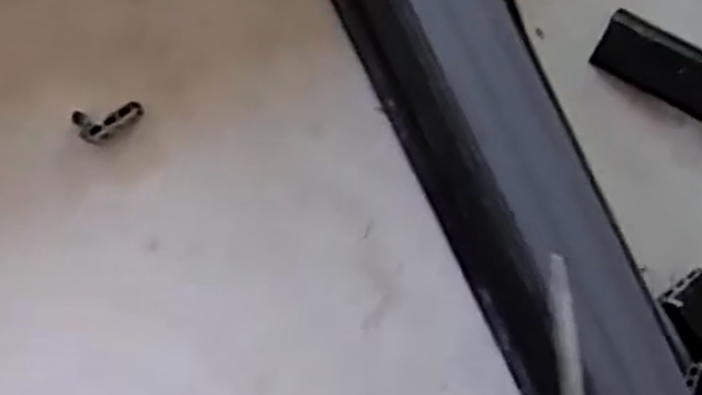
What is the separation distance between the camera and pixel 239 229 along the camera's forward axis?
1.431ft

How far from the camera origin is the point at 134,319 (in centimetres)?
43.1

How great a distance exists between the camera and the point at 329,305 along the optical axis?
44.0cm

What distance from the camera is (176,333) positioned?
43.3 centimetres

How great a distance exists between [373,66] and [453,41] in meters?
0.070

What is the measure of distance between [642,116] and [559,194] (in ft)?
0.316

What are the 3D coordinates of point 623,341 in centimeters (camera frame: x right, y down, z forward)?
(11.7, 6.2, 37.7)

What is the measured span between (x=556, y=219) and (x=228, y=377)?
0.175m

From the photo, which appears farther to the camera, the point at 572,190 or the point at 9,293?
the point at 9,293

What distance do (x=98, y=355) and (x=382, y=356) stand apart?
0.435 ft

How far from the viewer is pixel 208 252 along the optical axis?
435 millimetres

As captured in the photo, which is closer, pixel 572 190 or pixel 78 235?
pixel 572 190

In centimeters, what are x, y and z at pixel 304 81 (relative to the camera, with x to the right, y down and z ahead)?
(-2.2, -5.6, 43.5)

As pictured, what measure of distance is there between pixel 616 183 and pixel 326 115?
0.500 feet

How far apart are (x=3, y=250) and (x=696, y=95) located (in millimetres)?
337

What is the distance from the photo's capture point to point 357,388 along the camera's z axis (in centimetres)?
44.2

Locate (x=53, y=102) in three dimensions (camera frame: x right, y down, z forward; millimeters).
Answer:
(-138, -45, 429)

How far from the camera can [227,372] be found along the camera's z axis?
0.436 meters

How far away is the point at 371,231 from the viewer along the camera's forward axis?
17.15 inches

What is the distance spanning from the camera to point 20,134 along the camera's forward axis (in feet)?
1.406

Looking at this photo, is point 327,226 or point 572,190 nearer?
point 572,190
